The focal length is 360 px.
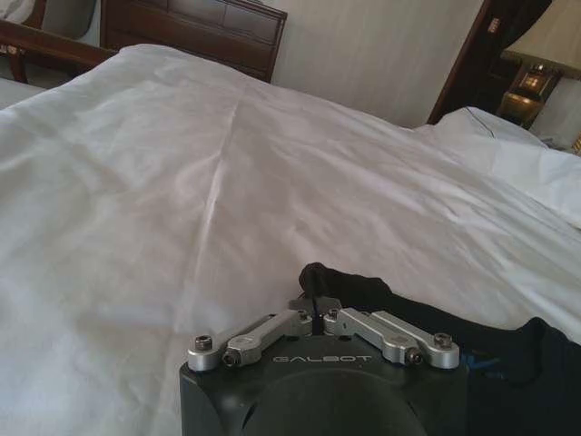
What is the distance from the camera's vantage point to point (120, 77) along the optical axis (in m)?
0.74

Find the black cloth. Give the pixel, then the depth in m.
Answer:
(508, 364), 0.292 m

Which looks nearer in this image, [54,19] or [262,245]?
[262,245]

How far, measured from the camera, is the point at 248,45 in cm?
245.4

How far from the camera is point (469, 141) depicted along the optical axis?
1.07 metres

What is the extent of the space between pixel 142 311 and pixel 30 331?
0.06 meters

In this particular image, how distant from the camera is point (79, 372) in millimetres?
182

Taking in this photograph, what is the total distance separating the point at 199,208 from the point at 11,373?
0.678 feet

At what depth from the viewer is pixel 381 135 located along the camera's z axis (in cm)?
95.0

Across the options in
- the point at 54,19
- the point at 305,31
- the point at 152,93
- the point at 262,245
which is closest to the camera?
the point at 262,245

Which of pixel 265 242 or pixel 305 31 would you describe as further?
pixel 305 31

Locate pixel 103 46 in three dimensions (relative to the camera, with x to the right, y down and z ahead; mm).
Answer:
(-1242, -1156, 2328)

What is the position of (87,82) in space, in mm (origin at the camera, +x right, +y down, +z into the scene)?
(-380, -260, 655)

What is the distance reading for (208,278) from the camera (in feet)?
0.87

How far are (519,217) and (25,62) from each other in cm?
297.9

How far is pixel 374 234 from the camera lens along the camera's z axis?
0.43m

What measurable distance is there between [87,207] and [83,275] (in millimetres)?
98

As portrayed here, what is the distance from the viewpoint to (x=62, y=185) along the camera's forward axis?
0.33 meters
